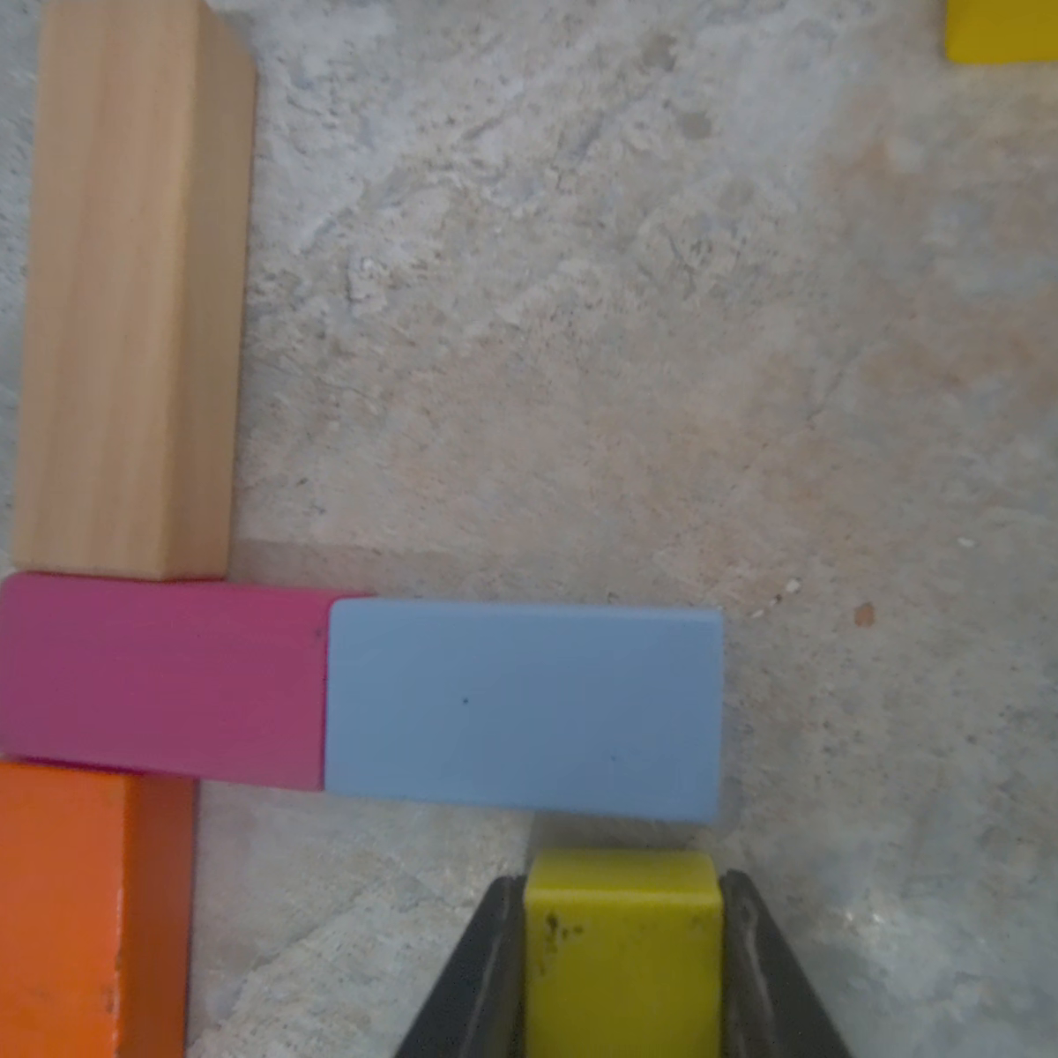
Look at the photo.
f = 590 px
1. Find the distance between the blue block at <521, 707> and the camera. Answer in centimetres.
8.8
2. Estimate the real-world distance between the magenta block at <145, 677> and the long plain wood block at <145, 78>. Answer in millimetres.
92
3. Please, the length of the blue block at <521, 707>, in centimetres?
6.0
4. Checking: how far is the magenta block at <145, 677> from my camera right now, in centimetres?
9.7
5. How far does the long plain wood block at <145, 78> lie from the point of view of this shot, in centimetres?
9.8
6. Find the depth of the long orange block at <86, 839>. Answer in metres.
0.098
